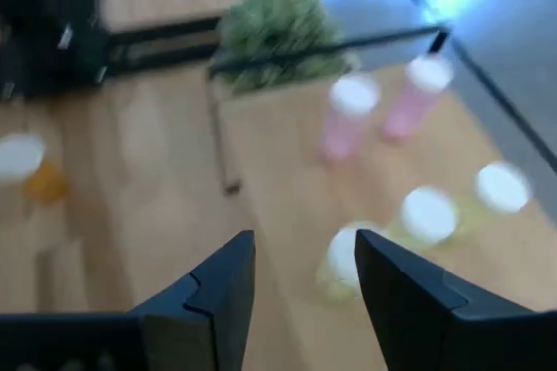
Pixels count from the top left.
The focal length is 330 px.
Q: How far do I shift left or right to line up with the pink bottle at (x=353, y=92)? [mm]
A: right: 32 millimeters
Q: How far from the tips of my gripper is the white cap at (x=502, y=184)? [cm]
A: 12.1 centimeters
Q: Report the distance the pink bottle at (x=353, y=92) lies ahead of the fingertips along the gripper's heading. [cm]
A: 10.3 centimeters
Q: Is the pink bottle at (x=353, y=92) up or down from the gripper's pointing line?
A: up
